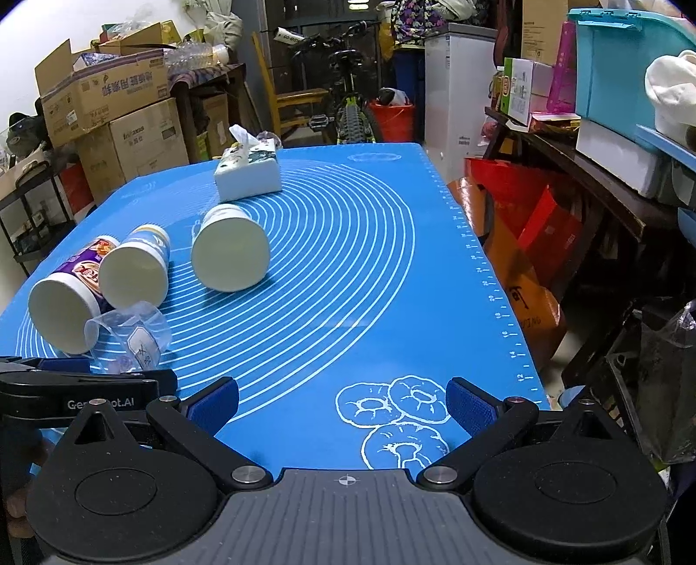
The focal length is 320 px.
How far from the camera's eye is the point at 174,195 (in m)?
0.488

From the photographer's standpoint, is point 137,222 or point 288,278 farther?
point 137,222

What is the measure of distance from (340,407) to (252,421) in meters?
0.054

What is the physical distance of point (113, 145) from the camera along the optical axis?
79.1 cm

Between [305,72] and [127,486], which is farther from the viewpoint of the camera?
[305,72]

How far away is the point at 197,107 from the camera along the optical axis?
1214mm

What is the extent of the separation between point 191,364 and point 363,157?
1.496ft

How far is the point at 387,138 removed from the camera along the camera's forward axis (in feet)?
6.275

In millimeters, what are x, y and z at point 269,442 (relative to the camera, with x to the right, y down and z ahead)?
(-44, 78, 173)

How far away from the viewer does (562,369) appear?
692 mm

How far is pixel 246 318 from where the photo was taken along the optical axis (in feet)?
0.819

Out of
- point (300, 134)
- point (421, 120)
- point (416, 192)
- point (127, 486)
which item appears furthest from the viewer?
point (300, 134)

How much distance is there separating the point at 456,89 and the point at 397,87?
1071mm

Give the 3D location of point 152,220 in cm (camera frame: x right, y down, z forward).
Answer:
(-29.4, -13.2, 42.2)

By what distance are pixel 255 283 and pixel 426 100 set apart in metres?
1.853

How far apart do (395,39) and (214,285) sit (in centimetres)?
207.1

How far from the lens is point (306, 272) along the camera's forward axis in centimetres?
28.7

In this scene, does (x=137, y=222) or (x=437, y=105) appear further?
(x=437, y=105)

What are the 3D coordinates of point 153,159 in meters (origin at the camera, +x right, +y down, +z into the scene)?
(-0.728, -0.557, 0.989)

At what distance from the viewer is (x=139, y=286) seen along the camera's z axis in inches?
9.57

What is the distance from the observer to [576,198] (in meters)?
0.697

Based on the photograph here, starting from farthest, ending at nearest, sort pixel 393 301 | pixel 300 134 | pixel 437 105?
pixel 300 134 > pixel 437 105 > pixel 393 301

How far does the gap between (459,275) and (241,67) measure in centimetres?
198.3
